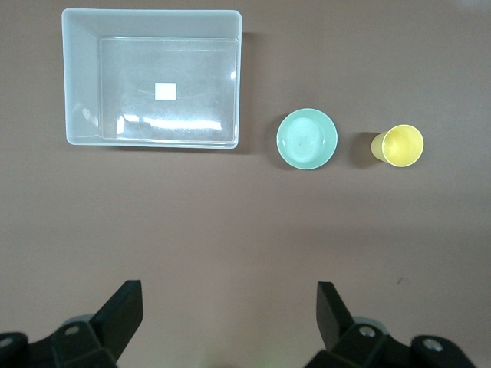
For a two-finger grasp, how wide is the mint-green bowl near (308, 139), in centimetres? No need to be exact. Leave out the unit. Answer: 12
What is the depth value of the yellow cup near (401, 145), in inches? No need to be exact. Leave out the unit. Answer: 23
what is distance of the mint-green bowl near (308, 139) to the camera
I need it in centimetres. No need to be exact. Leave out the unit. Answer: 63
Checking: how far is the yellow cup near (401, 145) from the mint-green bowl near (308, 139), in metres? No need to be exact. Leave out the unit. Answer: 0.19
